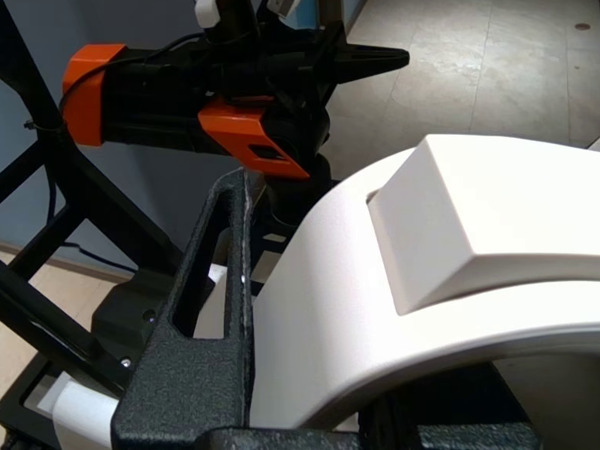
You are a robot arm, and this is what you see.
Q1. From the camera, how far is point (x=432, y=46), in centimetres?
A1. 227.7 cm

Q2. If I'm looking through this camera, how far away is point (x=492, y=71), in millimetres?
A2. 2057 mm

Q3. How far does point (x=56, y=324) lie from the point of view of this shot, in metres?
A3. 0.241 m

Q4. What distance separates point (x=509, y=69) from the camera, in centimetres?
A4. 205.3 cm

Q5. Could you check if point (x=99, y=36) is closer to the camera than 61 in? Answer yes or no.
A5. yes

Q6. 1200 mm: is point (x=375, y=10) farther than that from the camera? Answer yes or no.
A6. yes

